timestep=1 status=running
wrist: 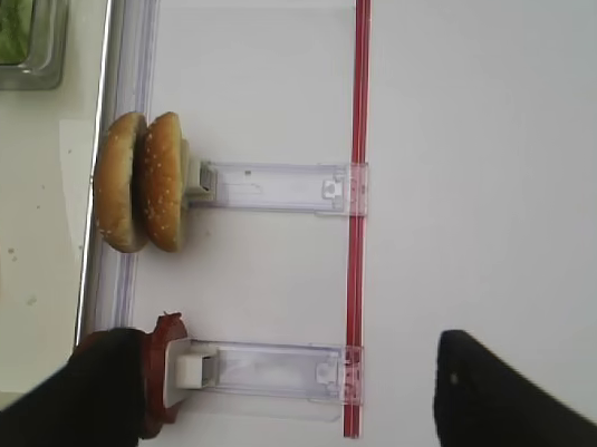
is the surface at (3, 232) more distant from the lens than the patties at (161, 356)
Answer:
yep
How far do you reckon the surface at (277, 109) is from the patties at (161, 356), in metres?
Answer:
about 0.193 metres
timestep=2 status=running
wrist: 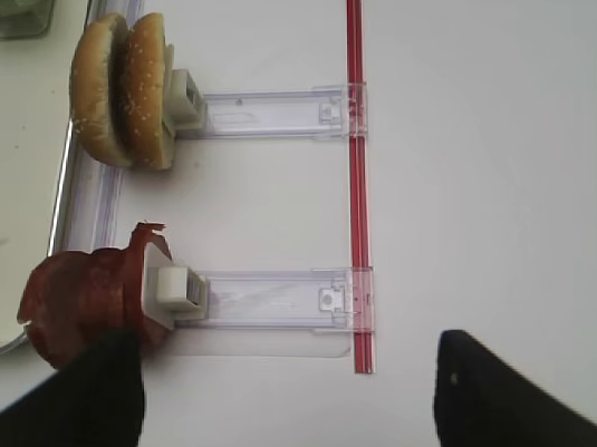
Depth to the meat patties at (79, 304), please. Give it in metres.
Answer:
about 0.278 metres
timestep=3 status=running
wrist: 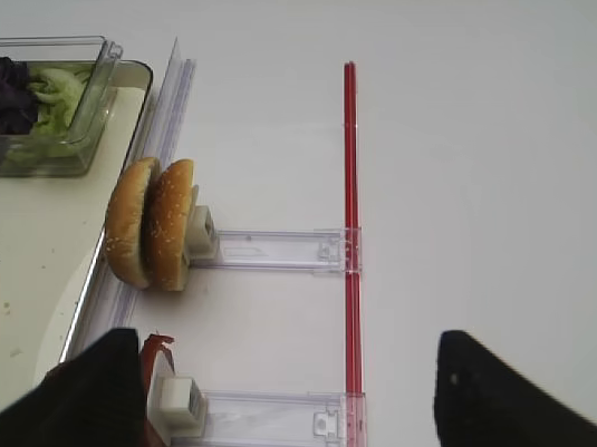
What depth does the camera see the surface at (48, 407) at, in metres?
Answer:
about 0.084 metres
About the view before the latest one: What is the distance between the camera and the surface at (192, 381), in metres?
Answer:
about 0.314 metres
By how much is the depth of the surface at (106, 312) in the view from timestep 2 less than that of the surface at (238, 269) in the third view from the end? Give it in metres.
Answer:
0.112 metres
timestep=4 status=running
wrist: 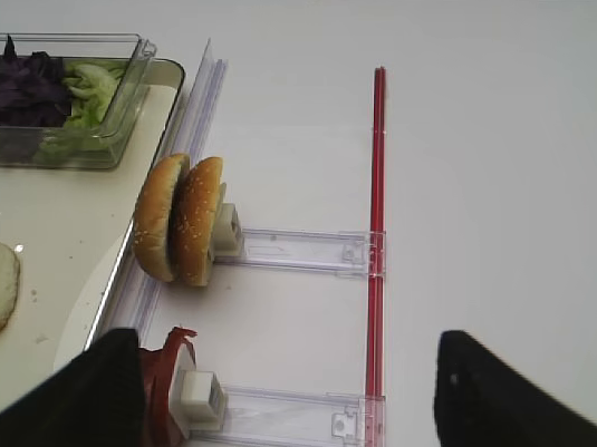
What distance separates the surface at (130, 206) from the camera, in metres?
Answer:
about 0.449 metres
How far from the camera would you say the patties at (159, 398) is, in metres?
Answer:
about 0.291 metres
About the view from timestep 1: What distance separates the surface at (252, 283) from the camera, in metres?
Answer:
about 0.383 metres
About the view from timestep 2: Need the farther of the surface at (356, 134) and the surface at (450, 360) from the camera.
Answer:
the surface at (356, 134)
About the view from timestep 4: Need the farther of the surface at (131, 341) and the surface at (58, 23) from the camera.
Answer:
the surface at (58, 23)
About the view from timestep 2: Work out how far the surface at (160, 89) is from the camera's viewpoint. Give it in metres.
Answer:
about 0.290 metres
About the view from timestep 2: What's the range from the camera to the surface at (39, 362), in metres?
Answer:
about 0.322 metres
